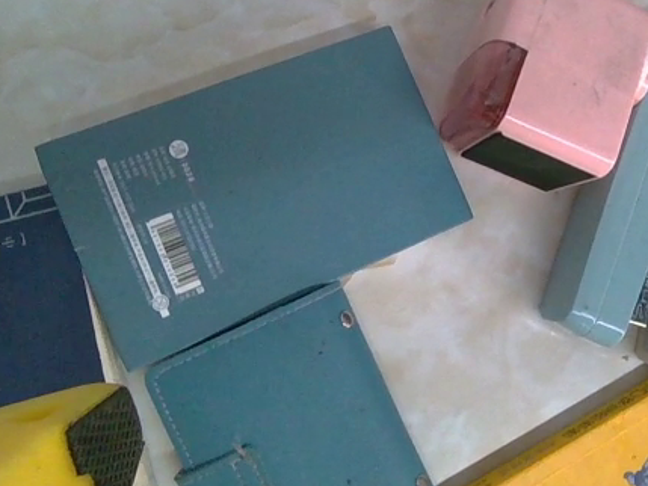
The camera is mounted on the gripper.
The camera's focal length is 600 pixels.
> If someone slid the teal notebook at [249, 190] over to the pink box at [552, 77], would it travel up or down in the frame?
up
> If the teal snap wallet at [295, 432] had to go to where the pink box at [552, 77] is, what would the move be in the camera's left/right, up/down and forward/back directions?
right by 99 millimetres, up by 137 millimetres, back by 2 millimetres
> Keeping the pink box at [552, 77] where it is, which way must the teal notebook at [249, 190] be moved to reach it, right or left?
right
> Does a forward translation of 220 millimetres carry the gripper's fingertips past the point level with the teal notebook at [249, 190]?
yes
